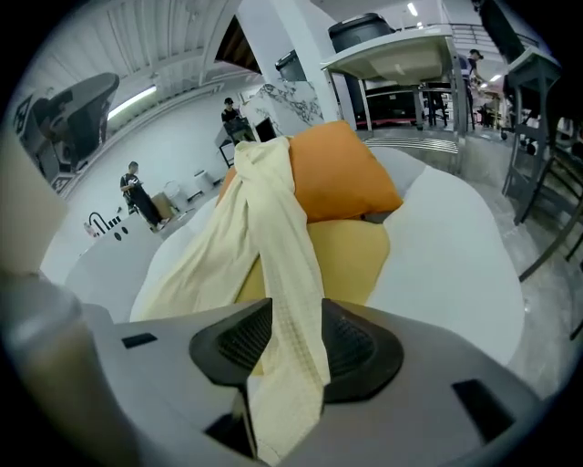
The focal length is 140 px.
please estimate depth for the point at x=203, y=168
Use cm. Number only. 317.2
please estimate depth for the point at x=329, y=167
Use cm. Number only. 27.2
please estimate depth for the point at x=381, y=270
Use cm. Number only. 15.4
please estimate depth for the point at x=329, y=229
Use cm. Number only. 24.6
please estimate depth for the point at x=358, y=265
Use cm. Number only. 17.4
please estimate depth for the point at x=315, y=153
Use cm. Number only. 30.1
